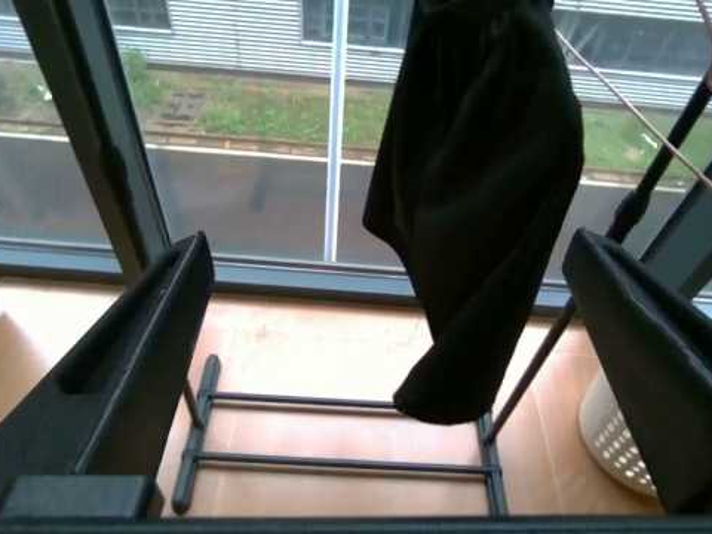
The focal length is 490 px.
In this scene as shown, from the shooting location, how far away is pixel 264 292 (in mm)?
1584

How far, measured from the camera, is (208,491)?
116.1 centimetres

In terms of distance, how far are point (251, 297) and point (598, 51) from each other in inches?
45.99

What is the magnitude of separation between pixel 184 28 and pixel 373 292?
908 millimetres

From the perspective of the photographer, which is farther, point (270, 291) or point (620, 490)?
point (270, 291)

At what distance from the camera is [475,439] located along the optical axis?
4.203 ft

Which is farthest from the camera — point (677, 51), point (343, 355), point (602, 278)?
point (343, 355)

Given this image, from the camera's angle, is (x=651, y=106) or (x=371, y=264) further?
(x=371, y=264)

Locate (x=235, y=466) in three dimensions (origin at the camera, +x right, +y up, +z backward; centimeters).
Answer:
(-30.2, -49.8, -120.6)

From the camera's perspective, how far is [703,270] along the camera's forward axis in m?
1.313

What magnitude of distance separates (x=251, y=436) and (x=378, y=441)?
0.332 m

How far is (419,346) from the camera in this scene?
148.7 centimetres

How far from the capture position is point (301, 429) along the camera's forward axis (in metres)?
1.280

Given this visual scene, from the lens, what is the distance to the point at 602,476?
48.34 inches

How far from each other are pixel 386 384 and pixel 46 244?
1.245 metres

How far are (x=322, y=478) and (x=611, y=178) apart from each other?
112.6 cm

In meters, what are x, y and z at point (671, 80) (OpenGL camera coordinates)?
(0.748, 0.443, -1.144)

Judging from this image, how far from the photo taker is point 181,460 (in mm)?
1207

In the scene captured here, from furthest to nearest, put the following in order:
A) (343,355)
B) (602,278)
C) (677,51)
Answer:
1. (343,355)
2. (677,51)
3. (602,278)

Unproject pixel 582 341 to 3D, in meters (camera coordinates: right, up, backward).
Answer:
(0.715, -0.237, -1.530)

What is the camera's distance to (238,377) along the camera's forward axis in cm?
137.0

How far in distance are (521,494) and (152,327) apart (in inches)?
49.12

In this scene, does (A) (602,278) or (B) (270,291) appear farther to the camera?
(B) (270,291)
